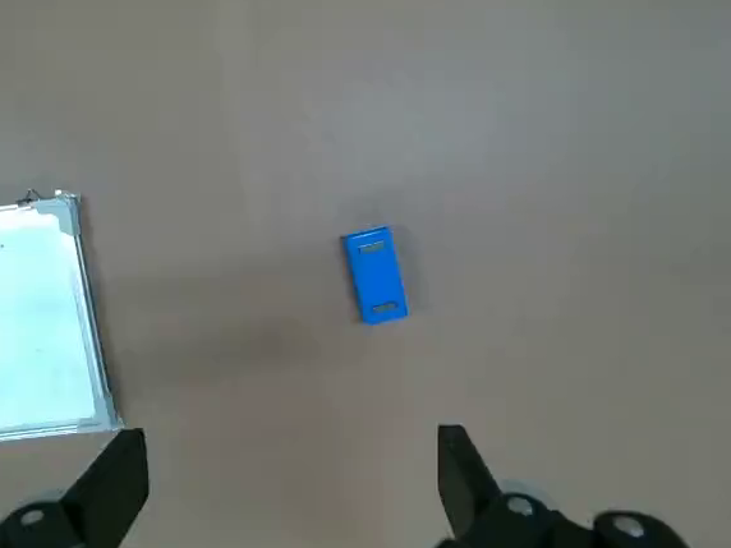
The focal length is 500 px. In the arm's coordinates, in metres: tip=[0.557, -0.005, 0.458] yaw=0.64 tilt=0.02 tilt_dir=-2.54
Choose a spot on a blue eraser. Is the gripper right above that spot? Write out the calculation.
Blue eraser: pixel (368, 248)
Where the gripper would land: (326, 259)
Error right in the image ~ 0.048 m
Error up in the image ~ 0.016 m
Image right, in the arm's axes = (cos(yaw), sin(yaw)) = (cos(0.64), sin(0.64)) = (0.802, 0.597)
Image up, in the arm's axes = (-sin(yaw), cos(yaw)) = (-0.597, 0.802)
Move = error right * image right + error up * image up = 0.048 * (0.802, 0.597) + 0.016 * (-0.597, 0.802) = (0.029, 0.041) m
Target = tip + move = (0.557, -0.005) + (0.029, 0.041) = (0.586, 0.036) m
Length of the move = sqrt(0.029**2 + 0.041**2) = 0.050 m
Lined up (within 0.02 m)? 0.050 >= 0.02, so no
